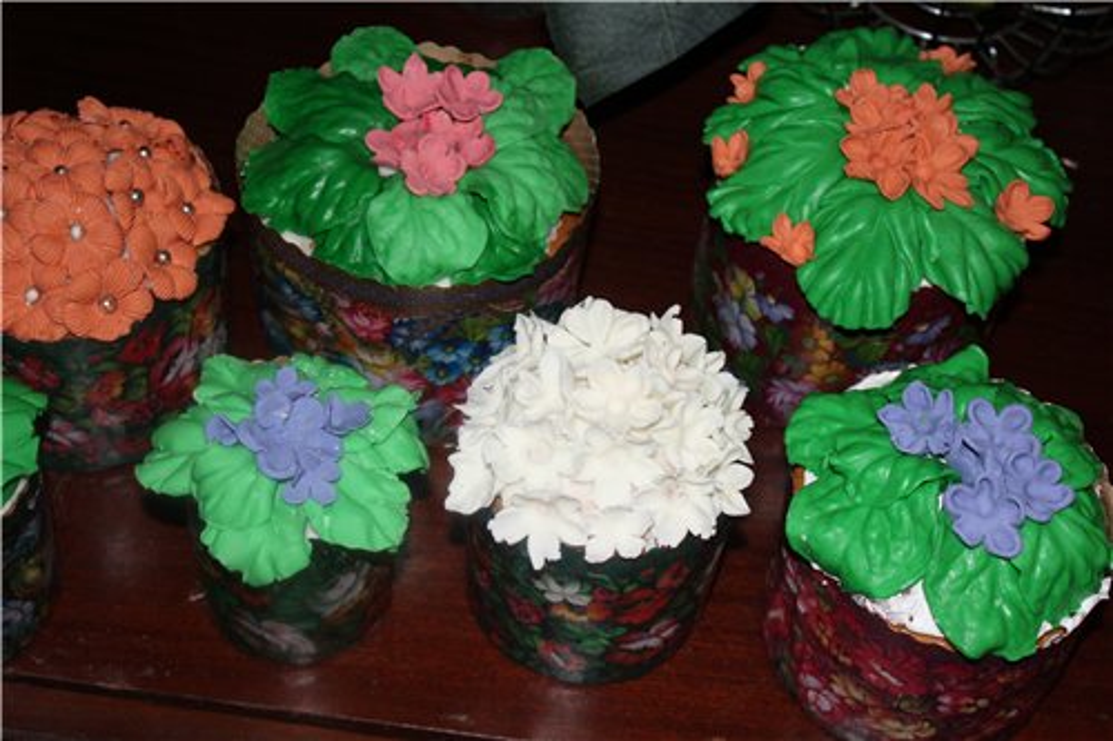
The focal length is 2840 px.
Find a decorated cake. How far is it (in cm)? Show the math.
Location: (417, 205)
Endpoints: (332, 357), (524, 50)
Apparent span = sqrt((524 - 332)^2 + (357 - 50)^2) = 362 px
Actual span: about 12.1 cm
Depth = focal length * actual span / apparent span = 2840 * 12.1 / 362 = 94.9 cm
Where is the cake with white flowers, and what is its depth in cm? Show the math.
Location: (597, 486)
Endpoints: (570, 677), (624, 312)
Apparent span = sqrt((624 - 570)^2 + (677 - 312)^2) = 369 px
Actual span: about 11.6 cm
Depth = focal length * actual span / apparent span = 2840 * 11.6 / 369 = 89.3 cm
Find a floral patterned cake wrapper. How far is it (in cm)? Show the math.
Location: (415, 314)
Endpoints: (263, 319), (579, 270)
Apparent span = sqrt((579 - 263)^2 + (319 - 270)^2) = 320 px
Actual span: about 10.8 cm
Depth = focal length * actual span / apparent span = 2840 * 10.8 / 320 = 95.9 cm
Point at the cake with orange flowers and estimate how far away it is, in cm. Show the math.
Location: (862, 208)
Endpoints: (729, 354), (987, 83)
Apparent span = sqrt((987 - 729)^2 + (354 - 83)^2) = 374 px
Actual span: about 12.6 cm
Depth = focal length * actual span / apparent span = 2840 * 12.6 / 374 = 95.7 cm
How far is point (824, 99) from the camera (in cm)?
97.3
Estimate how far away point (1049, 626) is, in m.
0.883
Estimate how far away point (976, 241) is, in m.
0.943
